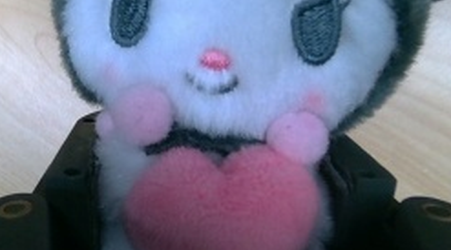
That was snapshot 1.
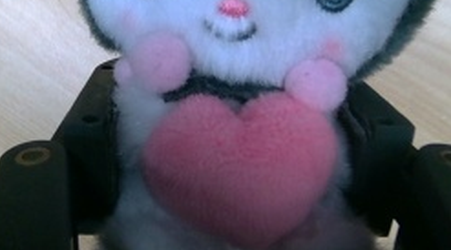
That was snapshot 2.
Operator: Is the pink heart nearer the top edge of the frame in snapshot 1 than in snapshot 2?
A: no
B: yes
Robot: A
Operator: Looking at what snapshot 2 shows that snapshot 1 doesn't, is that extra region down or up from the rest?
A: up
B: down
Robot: B
